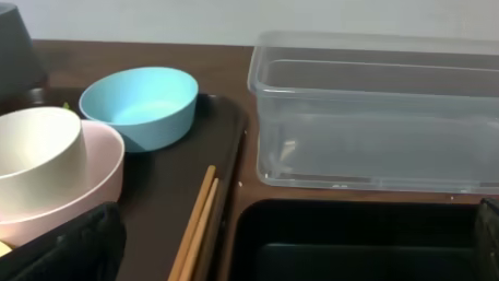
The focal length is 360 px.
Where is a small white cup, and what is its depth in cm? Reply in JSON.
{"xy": [16, 162], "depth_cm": 26.1}
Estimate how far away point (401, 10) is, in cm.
59.9
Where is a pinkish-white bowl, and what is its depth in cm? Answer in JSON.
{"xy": [14, 231], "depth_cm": 23.6}
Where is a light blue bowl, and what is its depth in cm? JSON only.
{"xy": [140, 100], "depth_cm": 42.9}
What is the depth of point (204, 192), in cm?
32.2
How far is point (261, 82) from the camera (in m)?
0.328
